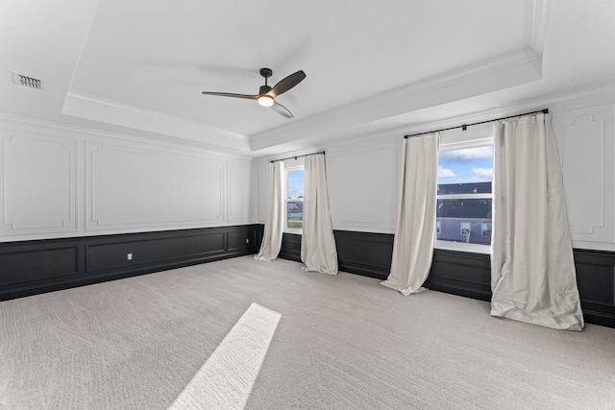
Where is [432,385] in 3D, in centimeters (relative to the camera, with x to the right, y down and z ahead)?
(83, 120, 176)

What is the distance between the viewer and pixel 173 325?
8.50 ft

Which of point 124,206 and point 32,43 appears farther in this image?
point 124,206

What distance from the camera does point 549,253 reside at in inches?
111

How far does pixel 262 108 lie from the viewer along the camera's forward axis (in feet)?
12.6

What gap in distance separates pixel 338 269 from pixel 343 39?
11.7ft

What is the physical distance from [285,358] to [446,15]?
2852 mm

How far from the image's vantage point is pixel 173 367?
6.36 ft

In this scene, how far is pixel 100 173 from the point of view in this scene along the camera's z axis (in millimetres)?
4094

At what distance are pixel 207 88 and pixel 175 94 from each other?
18.6 inches

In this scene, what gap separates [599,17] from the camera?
1574 mm

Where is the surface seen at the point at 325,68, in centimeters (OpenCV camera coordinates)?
(18, -141, 274)

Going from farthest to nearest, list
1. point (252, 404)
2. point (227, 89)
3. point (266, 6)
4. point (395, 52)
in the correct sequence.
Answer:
point (227, 89), point (395, 52), point (266, 6), point (252, 404)

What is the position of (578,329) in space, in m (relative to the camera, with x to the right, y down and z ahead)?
(2.56, 1.18, 2.52)

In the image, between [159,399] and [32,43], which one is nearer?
[159,399]

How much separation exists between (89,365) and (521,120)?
15.1 feet

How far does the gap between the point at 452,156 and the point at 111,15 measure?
3.92 metres

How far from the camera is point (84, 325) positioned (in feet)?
8.44

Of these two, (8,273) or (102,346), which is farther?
(8,273)

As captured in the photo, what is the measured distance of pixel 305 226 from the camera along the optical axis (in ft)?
16.9

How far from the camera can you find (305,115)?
4148 millimetres

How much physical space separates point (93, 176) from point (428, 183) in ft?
16.1

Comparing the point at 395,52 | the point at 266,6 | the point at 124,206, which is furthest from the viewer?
the point at 124,206
